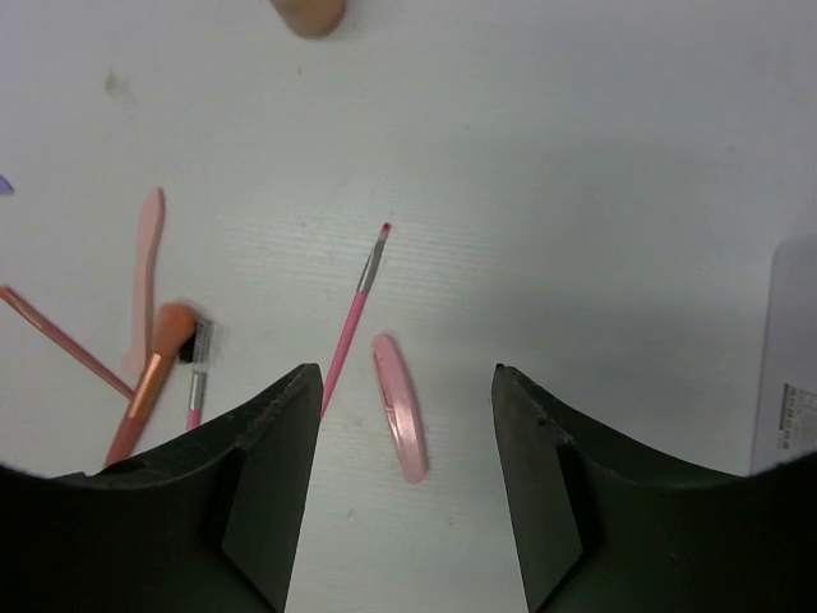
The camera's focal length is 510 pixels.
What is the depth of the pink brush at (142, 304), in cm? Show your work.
Real span ≈ 10.6 cm
Opposite edges: (134, 376), (155, 189)
Span in the image = √((155 - 134)² + (376 - 189)²) = 188 px
Depth = focal length × real span / span in the image = 510 × 10.6 / 188 = 28.8 cm
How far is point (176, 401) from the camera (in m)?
0.282
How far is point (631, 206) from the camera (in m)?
0.250
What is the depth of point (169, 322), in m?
0.270
